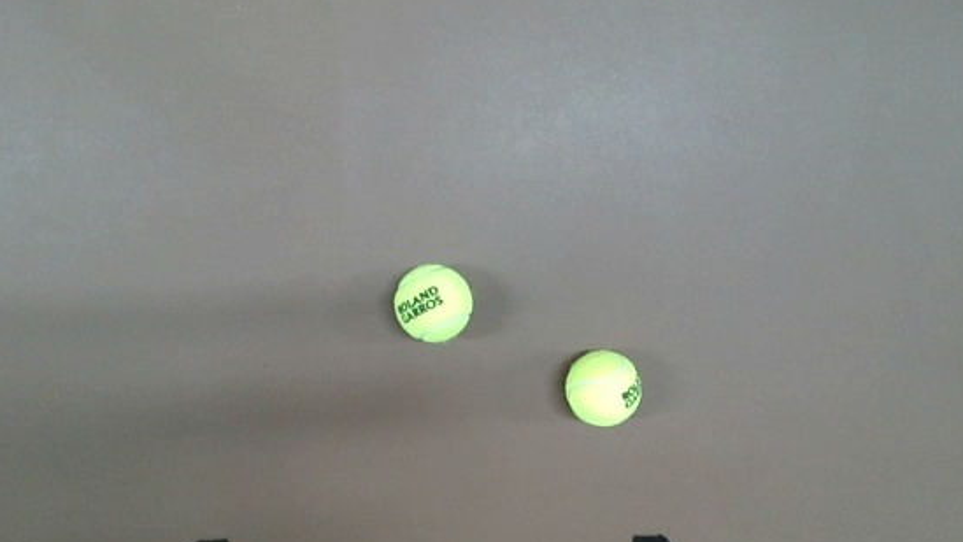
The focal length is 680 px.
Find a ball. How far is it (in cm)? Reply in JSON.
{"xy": [432, 295], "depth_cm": 58.8}
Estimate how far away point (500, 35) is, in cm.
59.7
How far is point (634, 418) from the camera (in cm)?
65.9
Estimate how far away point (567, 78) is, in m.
0.603
